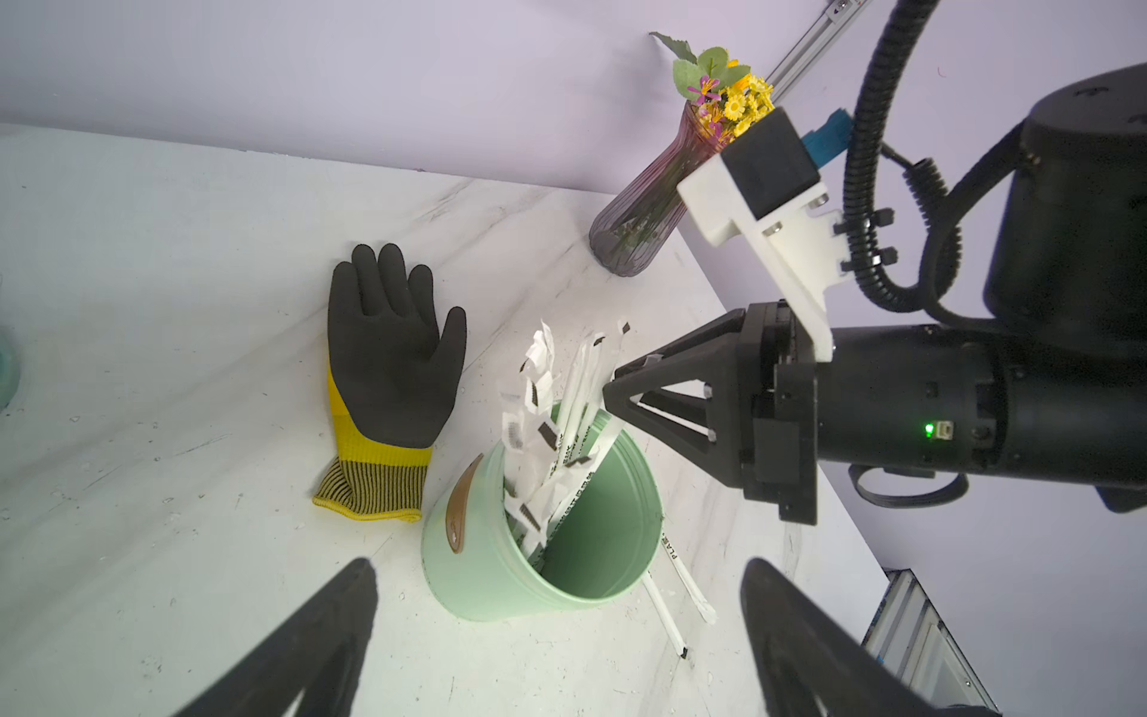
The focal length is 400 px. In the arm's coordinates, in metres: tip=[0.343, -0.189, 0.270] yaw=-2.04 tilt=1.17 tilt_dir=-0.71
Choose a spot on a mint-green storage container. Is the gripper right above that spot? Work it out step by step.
Mint-green storage container: at (485, 558)
Where the gripper would land: (381, 642)
Gap right in the image ≈ 0.025 m
Gap up in the image ≈ 0.031 m
Image right, in the arm's axes = (cos(yaw), sin(yaw)) = (cos(-2.04), sin(-2.04)) = (-0.452, -0.892)
Image up, in the arm's axes = (-sin(yaw), cos(yaw)) = (0.892, -0.452)
Move = gap right × image right + gap up × image up = 0.025 × (-0.452, -0.892) + 0.031 × (0.892, -0.452) = (0.016, -0.036) m
Target = tip + move = (0.343, -0.189) + (0.016, -0.036) = (0.359, -0.225) m
Distance to move = √(0.016² + (-0.036)²) = 0.039 m
Lined up (within 0.02 m)? 0.039 ≥ 0.02, so no
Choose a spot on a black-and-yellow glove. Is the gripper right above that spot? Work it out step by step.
Black-and-yellow glove: at (390, 354)
Where the gripper would land: (381, 642)
Gap right in the image ≈ -0.045 m (measured in the arm's xy plane; from this camera angle, the point appears right of the landing spot)
Gap up in the image ≈ 0.193 m
Image right, in the arm's axes = (cos(yaw), sin(yaw)) = (cos(-2.04), sin(-2.04)) = (-0.452, -0.892)
Image up, in the arm's axes = (-sin(yaw), cos(yaw)) = (0.892, -0.452)
Move = gap right × image right + gap up × image up = -0.045 × (-0.452, -0.892) + 0.193 × (0.892, -0.452) = (0.192, -0.047) m
Target = tip + move = (0.343, -0.189) + (0.192, -0.047) = (0.535, -0.236) m
Distance to move = √(0.192² + (-0.047)²) = 0.198 m
Lined up (within 0.02 m)? 0.198 ≥ 0.02, so no
